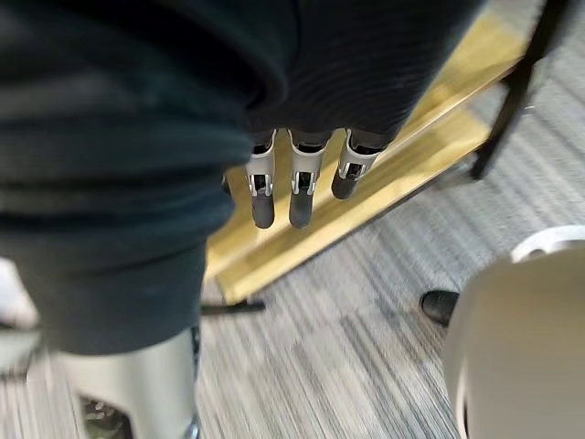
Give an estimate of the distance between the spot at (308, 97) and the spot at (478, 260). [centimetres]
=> 54.0
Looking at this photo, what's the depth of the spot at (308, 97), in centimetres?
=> 7.1
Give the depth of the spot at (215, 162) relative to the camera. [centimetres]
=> 5.3
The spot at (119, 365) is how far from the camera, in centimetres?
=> 5.6
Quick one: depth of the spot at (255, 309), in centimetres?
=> 62.0
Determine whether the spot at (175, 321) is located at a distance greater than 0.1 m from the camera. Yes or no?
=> no
